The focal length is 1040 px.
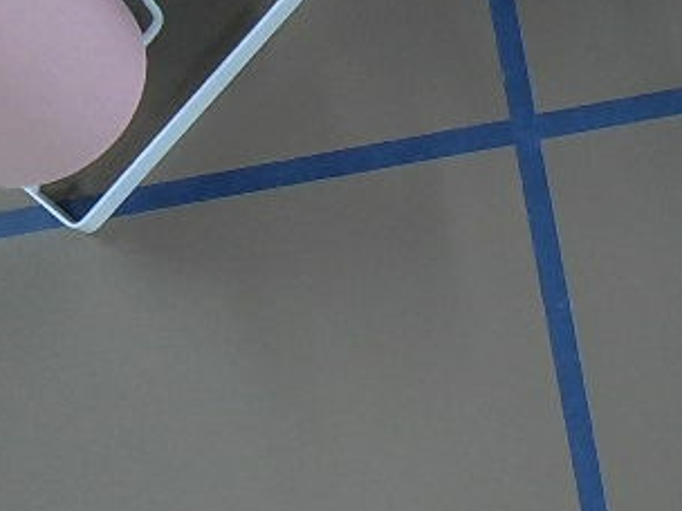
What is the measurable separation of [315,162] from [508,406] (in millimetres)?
119

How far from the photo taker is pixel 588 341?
38.6cm

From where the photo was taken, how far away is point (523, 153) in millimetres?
398

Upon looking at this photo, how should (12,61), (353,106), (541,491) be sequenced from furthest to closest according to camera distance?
1. (353,106)
2. (541,491)
3. (12,61)

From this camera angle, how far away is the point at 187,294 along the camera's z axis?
41.1 cm

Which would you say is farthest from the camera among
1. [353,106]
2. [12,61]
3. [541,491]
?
[353,106]

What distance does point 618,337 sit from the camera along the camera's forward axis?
15.13 inches

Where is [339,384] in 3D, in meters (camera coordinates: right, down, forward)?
(-0.001, 0.049, 0.398)

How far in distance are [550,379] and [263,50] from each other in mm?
167

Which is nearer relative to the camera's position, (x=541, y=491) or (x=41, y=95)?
(x=41, y=95)

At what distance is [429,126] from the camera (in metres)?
0.405

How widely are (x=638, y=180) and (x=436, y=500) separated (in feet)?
0.473

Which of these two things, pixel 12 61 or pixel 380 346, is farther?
pixel 380 346

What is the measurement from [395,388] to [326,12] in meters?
0.146

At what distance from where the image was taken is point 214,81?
410mm

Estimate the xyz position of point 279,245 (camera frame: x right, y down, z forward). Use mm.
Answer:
(-23, -3, 408)

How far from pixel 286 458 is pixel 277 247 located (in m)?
0.080

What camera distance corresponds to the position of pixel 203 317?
0.409 m

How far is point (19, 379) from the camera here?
0.417 meters

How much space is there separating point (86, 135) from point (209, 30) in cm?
9.3

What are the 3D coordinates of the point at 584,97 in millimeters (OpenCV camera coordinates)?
(92, -60, 397)

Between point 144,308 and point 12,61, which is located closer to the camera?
point 12,61

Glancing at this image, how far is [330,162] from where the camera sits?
40.9cm
